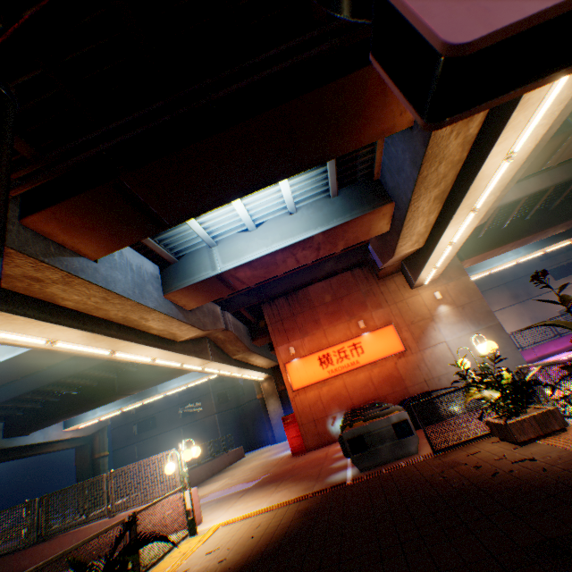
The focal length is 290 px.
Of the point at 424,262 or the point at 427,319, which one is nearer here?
the point at 424,262

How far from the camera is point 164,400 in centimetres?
4338

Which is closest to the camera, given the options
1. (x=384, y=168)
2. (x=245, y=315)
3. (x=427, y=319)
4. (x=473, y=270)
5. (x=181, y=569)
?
(x=181, y=569)

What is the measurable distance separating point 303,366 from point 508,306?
1423 inches

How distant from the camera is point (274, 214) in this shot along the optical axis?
1163 cm

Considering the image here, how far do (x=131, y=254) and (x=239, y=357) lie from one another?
1287 centimetres

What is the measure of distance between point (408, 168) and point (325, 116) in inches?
136

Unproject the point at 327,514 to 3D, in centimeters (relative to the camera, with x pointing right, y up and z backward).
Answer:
(83, -456, -571)

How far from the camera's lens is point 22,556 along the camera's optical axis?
29.0ft

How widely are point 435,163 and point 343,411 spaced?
42.0 ft

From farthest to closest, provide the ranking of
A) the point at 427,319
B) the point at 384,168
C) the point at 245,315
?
1. the point at 245,315
2. the point at 427,319
3. the point at 384,168

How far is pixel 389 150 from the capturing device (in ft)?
31.0

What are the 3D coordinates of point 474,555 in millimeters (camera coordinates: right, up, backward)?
(2051, -2937, -3117)

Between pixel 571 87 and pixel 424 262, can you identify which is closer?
pixel 571 87

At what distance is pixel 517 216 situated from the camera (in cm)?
2042

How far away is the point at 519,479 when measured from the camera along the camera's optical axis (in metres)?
4.39

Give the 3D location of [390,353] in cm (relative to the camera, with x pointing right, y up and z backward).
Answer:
(579, -375, -1591)

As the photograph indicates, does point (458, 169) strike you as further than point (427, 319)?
No

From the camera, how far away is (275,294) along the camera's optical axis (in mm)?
18875

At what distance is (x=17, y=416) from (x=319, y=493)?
94.8 feet

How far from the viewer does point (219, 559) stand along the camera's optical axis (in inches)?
212

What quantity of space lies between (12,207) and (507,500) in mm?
10614

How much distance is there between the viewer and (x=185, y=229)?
427 inches
